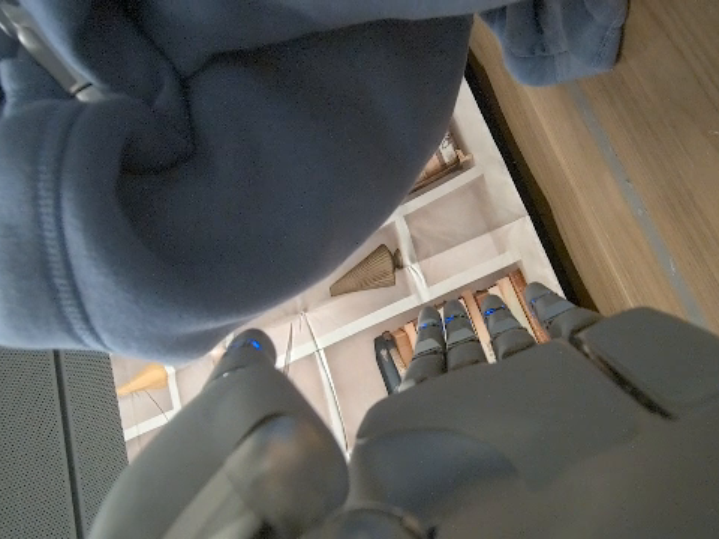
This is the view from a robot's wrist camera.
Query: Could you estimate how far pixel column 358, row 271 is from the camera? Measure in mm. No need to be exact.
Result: 578 millimeters.
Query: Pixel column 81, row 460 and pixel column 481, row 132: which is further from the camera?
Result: Pixel column 81, row 460.
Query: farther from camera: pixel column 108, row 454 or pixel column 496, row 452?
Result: Pixel column 108, row 454.
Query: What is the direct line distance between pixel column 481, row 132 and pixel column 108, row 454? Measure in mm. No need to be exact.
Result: 1500 millimeters.
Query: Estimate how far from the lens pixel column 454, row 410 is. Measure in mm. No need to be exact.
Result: 64 millimeters.
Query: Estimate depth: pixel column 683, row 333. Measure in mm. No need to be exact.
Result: 60 millimeters.
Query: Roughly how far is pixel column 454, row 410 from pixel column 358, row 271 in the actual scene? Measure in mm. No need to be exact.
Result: 514 millimeters.
